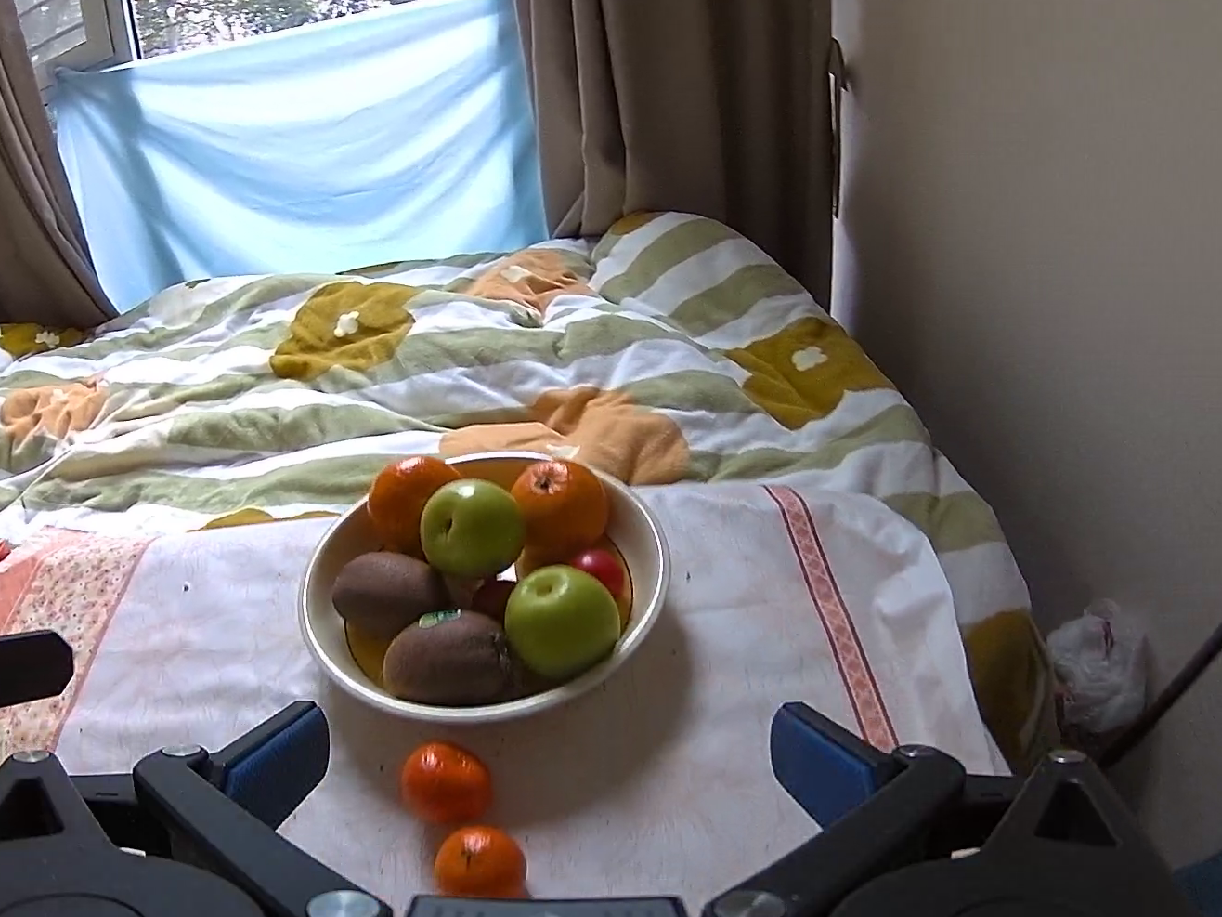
Comparing the green apple seen at x=562, y=621 and the mandarin seen at x=402, y=486, the smaller distance from the camera belongs to the green apple.
A grasp on the green apple seen at x=562, y=621 requires a jaw opening of about 2 in.
From where the picture was taken, the bowl is about 15 in away.
Taking depth into account, the bowl seen at x=634, y=529 and the mandarin seen at x=402, y=486 are 5 in apart.
